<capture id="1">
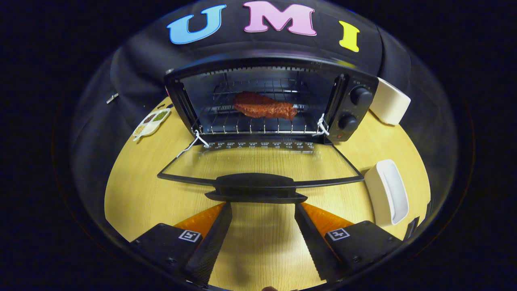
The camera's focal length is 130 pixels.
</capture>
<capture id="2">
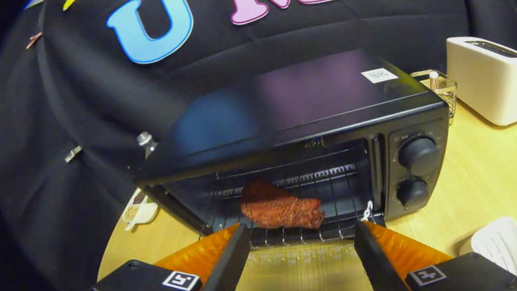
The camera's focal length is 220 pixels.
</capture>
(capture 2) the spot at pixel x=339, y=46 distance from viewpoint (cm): 55.1
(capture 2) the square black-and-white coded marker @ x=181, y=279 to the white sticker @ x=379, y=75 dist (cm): 25.3
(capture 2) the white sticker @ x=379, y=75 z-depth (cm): 19.3
